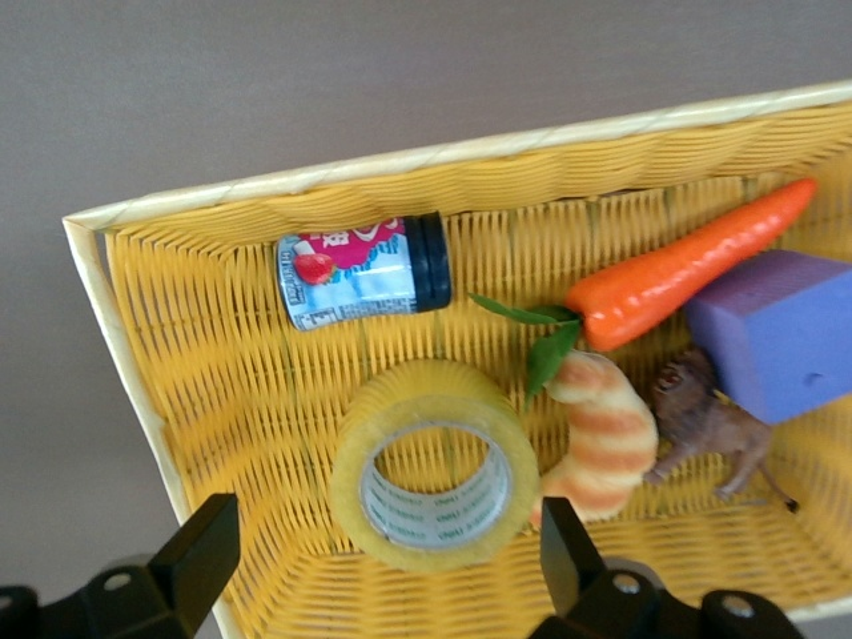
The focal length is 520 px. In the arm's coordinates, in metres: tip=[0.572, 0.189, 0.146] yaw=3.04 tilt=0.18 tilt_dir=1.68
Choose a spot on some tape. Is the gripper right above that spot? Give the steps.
Tape: at (434, 389)
Spot straight below the gripper: (398, 351)
Error right in the picture: about 0.019 m
Error up in the picture: about -0.006 m
Picture right, in the arm's axes = (cos(yaw), sin(yaw)) = (cos(3.04), sin(3.04)) = (-0.995, 0.101)
Picture up, in the arm's axes = (-sin(yaw), cos(yaw)) = (-0.101, -0.995)
Move = error right * picture right + error up * picture up = 0.019 * (-0.995, 0.101) + (-0.006) * (-0.101, -0.995) = (-0.018, 0.008) m
New position = tip + move = (0.572, 0.189) + (-0.018, 0.008) = (0.554, 0.197) m
Length of the move = sqrt((-0.018)^2 + 0.008^2) = 0.01970 m
Lined up (within 0.02 m)? 0.01970 < 0.02, so yes
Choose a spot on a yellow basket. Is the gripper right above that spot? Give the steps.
Yellow basket: at (401, 161)
Spot straight below the gripper: (398, 351)
Error right in the picture: about 0.004 m
Error up in the picture: about 0.106 m
Picture right, in the arm's axes = (cos(yaw), sin(yaw)) = (cos(3.04), sin(3.04)) = (-0.995, 0.101)
Picture up, in the arm's axes = (-sin(yaw), cos(yaw)) = (-0.101, -0.995)
Move = error right * picture right + error up * picture up = 0.004 * (-0.995, 0.101) + 0.106 * (-0.101, -0.995) = (-0.015, -0.105) m
New position = tip + move = (0.572, 0.189) + (-0.015, -0.105) = (0.557, 0.084) m
Length of the move = sqrt((-0.015)^2 + (-0.105)^2) = 0.106 m
Lined up (within 0.02 m)? 0.106 >= 0.02, so no
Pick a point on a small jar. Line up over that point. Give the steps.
Small jar: at (362, 270)
Spot straight below the gripper: (398, 351)
Error right in the picture: about -0.015 m
Error up in the picture: about 0.059 m
Picture right, in the arm's axes = (cos(yaw), sin(yaw)) = (cos(3.04), sin(3.04)) = (-0.995, 0.101)
Picture up, in the arm's axes = (-sin(yaw), cos(yaw)) = (-0.101, -0.995)
Move = error right * picture right + error up * picture up = -0.015 * (-0.995, 0.101) + 0.059 * (-0.101, -0.995) = (0.009, -0.060) m
New position = tip + move = (0.572, 0.189) + (0.009, -0.060) = (0.581, 0.129) m
Length of the move = sqrt(0.009^2 + (-0.060)^2) = 0.061 m
Already lined up (within 0.02 m)? 0.061 >= 0.02, so no
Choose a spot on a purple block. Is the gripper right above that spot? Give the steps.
Purple block: at (787, 334)
Spot straight below the gripper: (398, 351)
Error right in the picture: about 0.185 m
Error up in the picture: about 0.026 m
Picture right, in the arm's axes = (cos(yaw), sin(yaw)) = (cos(3.04), sin(3.04)) = (-0.995, 0.101)
Picture up, in the arm's axes = (-sin(yaw), cos(yaw)) = (-0.101, -0.995)
Move = error right * picture right + error up * picture up = 0.185 * (-0.995, 0.101) + 0.026 * (-0.101, -0.995) = (-0.187, -0.007) m
New position = tip + move = (0.572, 0.189) + (-0.187, -0.007) = (0.385, 0.182) m
Length of the move = sqrt((-0.187)^2 + (-0.007)^2) = 0.187 m
Lined up (within 0.02 m)? 0.187 >= 0.02, so no
